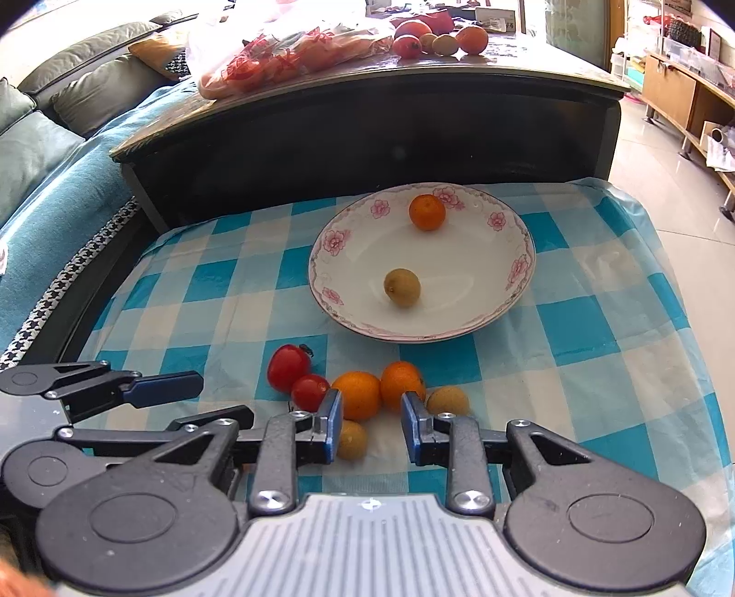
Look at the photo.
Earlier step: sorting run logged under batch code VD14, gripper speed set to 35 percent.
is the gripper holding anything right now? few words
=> Nothing held, jaws are open
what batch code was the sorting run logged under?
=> The sorting run was logged under batch code VD14.
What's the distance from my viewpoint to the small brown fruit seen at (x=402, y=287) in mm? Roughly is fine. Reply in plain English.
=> 249 millimeters.
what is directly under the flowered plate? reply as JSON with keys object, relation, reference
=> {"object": "blue and white checked cloth", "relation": "under", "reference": "flowered plate"}
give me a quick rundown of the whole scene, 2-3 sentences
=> A gripper is reaching over a surface covered with a blue and white checked cloth, with fruit and a flower-patterned plate on it. Behind that is a dark table with a plastic bag and more fruit on top. Dark cushions and a blue cover are at the upper left, and a wooden shelf unit stands on the tiled floor at the right.
